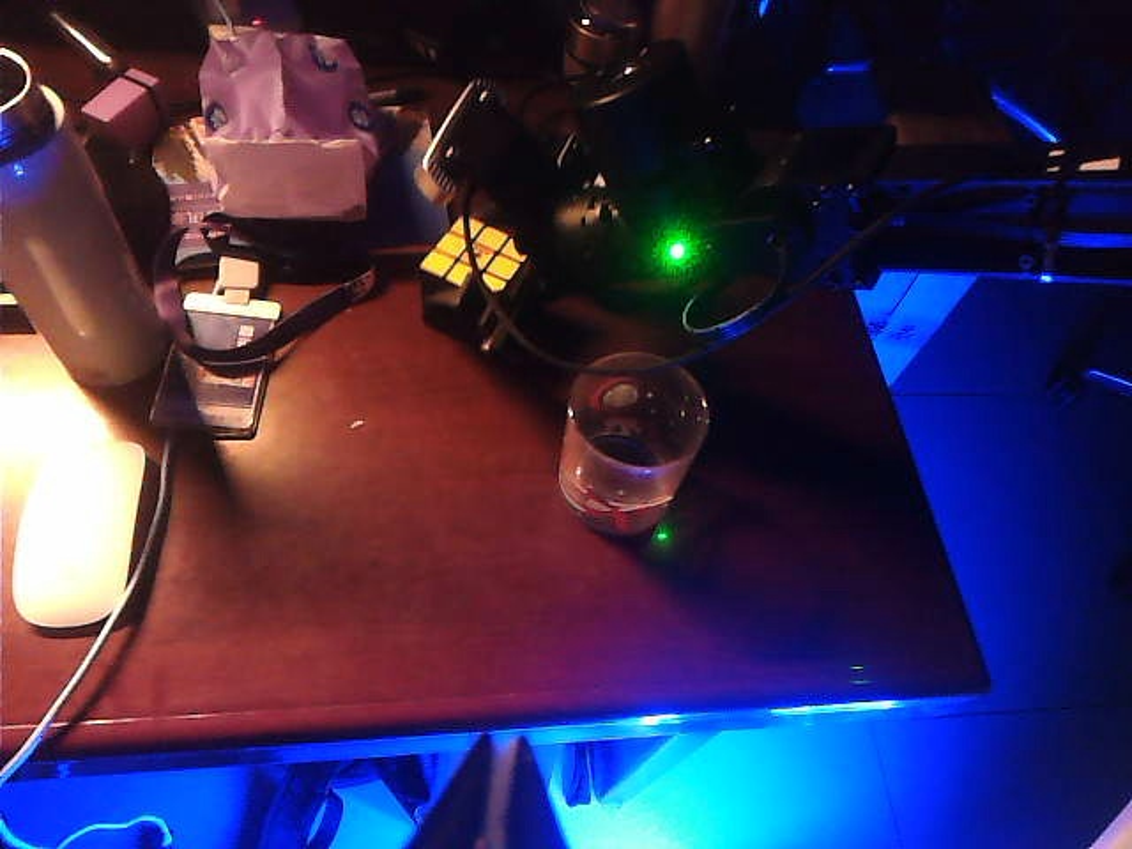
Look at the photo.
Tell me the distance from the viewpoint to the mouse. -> approx. 442mm
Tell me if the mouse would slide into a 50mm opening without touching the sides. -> no
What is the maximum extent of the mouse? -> approx. 109mm
